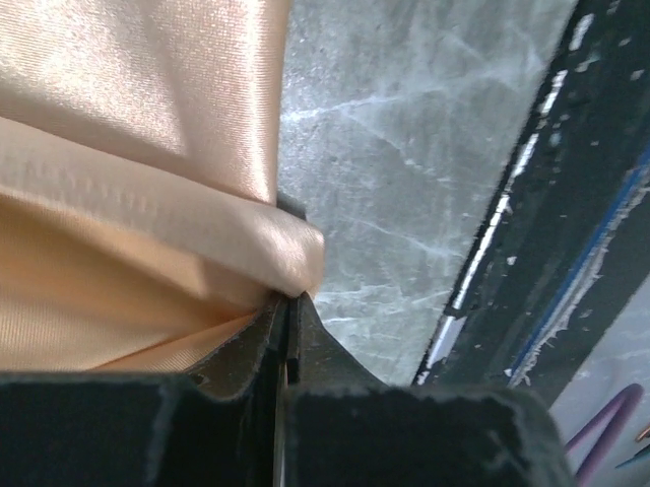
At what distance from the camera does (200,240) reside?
5.00 inches

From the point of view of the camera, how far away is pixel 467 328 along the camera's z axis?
205 millimetres

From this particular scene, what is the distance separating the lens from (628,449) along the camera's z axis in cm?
43.4

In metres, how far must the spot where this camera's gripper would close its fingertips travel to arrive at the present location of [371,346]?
0.058

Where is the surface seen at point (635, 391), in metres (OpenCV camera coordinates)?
(0.235, 0.112, 0.336)

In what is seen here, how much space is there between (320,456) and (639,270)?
0.249 meters

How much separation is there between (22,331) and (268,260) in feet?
0.257

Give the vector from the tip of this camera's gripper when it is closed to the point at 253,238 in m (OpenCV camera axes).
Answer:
(-0.010, -0.020, -0.018)

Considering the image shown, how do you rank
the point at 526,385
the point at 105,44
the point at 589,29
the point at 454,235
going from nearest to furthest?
the point at 105,44
the point at 589,29
the point at 454,235
the point at 526,385

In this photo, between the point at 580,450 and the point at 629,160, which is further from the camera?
the point at 580,450

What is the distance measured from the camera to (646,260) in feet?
0.723

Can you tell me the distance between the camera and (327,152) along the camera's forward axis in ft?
0.414

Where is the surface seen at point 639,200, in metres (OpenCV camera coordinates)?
(0.132, -0.018, 0.188)

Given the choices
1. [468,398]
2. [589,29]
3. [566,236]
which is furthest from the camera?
[566,236]

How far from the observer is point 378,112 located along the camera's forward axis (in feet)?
0.408

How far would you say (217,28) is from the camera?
0.099 meters

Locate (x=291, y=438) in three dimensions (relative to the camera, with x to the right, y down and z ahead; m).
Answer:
(-0.002, 0.014, 0.032)

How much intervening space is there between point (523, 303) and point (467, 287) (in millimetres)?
41

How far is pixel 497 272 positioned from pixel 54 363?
17.1cm

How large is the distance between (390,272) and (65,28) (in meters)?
0.123

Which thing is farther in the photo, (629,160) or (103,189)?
(629,160)

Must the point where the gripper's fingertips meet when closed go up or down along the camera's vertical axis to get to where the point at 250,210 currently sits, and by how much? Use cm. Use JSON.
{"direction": "up", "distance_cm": 2.8}

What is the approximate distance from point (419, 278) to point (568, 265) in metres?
0.079

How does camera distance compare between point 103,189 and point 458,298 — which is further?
point 458,298

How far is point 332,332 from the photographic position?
0.575 ft

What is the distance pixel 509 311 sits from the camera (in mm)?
209

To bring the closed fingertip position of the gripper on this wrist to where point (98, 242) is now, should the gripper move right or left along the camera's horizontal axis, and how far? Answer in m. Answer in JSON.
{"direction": "left", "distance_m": 0.052}
